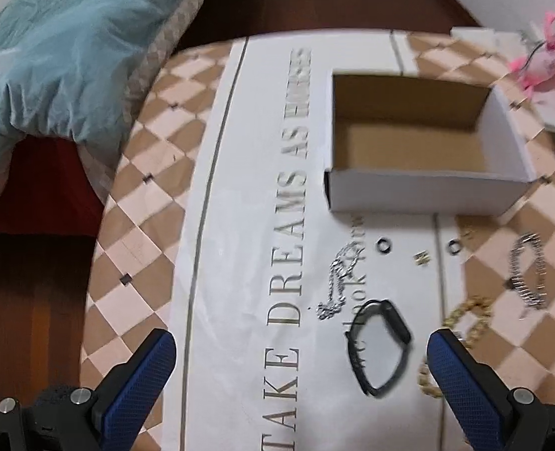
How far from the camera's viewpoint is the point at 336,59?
1.163 ft

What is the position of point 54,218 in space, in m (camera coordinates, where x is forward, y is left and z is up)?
(0.484, 0.439, 0.020)

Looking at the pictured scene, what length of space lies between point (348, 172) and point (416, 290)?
111mm

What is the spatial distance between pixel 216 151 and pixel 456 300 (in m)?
0.28

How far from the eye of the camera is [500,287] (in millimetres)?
211

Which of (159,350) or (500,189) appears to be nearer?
(159,350)

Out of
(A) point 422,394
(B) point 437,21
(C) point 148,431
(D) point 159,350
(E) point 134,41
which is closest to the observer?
(D) point 159,350

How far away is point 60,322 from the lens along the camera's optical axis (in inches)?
31.71

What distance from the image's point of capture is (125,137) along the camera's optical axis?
0.39 m

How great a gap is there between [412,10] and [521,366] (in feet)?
5.11

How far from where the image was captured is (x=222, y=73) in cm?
38.1

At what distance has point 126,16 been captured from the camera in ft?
1.49

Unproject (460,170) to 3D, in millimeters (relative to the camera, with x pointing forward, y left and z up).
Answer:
(261, -179, 57)

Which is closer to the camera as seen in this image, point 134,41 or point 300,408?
point 300,408

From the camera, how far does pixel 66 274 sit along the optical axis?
87.4cm

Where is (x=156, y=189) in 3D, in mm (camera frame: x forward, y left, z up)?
(319, 133, 41)

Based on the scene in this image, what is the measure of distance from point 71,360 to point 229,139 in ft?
2.95

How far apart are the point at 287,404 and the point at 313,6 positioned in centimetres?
158.2

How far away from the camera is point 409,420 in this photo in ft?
0.61

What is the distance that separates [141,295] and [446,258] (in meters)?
0.28

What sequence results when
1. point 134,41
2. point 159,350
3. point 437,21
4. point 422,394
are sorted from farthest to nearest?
1. point 437,21
2. point 134,41
3. point 422,394
4. point 159,350

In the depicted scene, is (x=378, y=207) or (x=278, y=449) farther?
(x=378, y=207)

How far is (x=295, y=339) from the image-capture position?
23.2 cm
